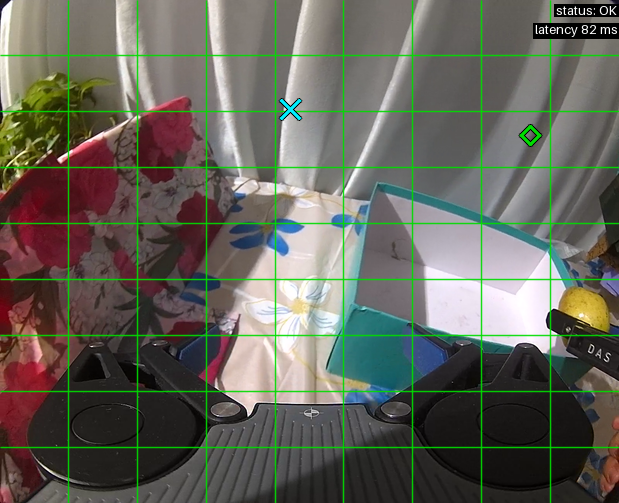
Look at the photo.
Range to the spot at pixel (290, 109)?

I'd say 0.411 m.

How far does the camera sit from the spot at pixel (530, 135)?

0.385 m, roughly.

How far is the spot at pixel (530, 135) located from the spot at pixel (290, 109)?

About 0.440 m, straight-line.

